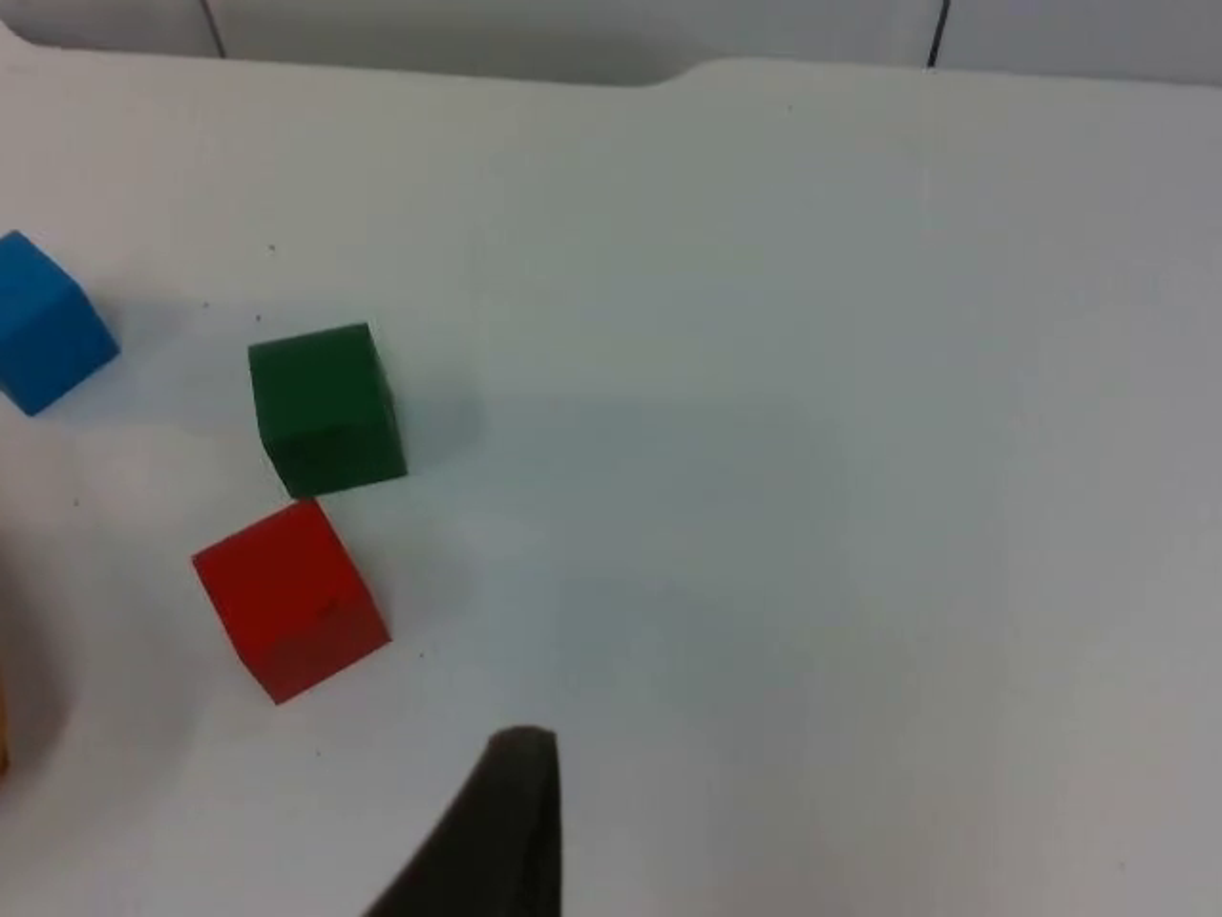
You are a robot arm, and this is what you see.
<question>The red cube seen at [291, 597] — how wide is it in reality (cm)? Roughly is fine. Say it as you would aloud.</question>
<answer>five centimetres</answer>
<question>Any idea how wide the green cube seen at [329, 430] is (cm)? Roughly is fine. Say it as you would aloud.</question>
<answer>five centimetres</answer>
